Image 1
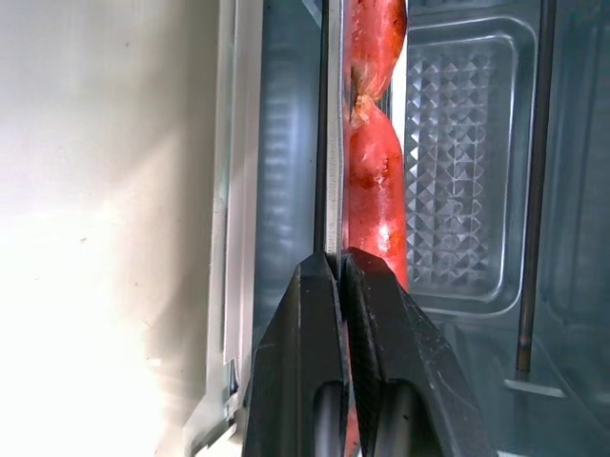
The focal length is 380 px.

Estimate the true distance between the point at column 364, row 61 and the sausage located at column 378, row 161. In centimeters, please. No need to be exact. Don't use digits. Three centimetres
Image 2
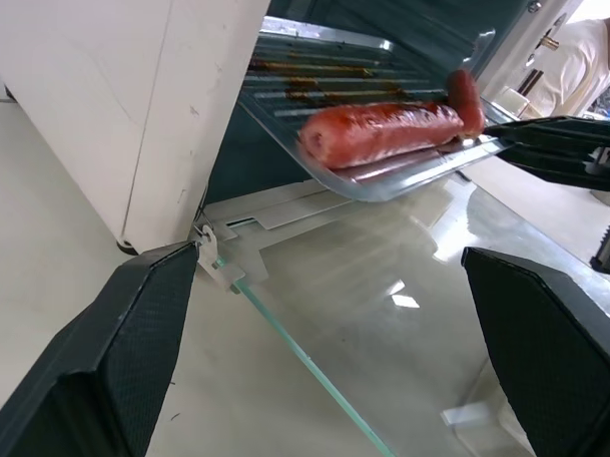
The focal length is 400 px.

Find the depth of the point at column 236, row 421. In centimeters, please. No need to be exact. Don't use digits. Fourteen centimetres
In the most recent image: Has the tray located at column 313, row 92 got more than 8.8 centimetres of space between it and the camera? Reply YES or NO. YES
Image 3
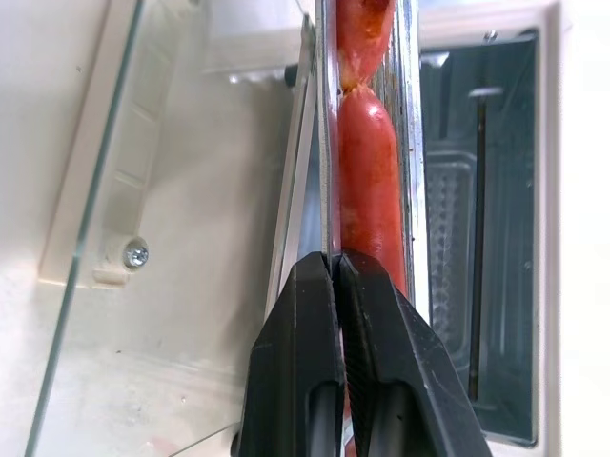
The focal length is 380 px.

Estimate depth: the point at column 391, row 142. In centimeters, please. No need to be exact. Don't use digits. Ten centimetres
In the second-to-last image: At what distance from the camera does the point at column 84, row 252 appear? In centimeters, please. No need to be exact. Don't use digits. Seventeen centimetres
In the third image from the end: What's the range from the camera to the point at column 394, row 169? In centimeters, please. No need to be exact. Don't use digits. Eleven centimetres
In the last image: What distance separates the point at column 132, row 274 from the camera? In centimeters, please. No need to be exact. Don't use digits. Nineteen centimetres
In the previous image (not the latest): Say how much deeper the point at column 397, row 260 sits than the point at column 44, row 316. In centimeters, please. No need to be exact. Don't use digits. Eleven centimetres
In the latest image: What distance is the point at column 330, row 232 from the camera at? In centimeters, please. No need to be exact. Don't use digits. Ten centimetres
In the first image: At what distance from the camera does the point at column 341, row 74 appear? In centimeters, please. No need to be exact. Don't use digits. Eleven centimetres
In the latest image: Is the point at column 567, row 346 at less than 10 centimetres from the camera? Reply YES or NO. NO
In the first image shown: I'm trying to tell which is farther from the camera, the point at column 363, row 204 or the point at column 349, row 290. The point at column 363, row 204
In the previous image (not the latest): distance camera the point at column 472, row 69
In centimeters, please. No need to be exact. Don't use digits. Thirty-three centimetres
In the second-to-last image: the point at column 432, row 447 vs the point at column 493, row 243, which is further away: The point at column 493, row 243
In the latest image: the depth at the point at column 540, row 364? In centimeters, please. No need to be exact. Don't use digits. Nineteen centimetres
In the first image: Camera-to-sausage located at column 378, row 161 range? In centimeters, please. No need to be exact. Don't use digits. Eleven centimetres
